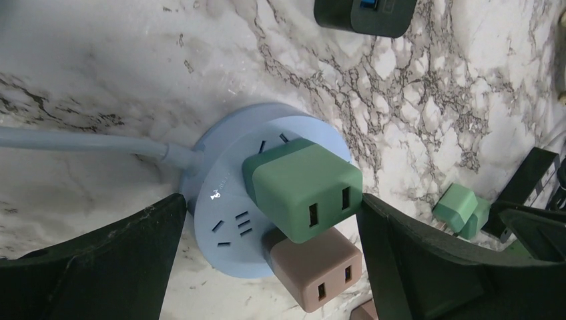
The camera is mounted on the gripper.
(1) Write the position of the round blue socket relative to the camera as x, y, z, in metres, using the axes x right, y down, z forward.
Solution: (-0.030, 0.033, 0.156)
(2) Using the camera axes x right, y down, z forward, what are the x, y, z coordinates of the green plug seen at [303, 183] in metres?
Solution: (0.007, 0.008, 0.121)
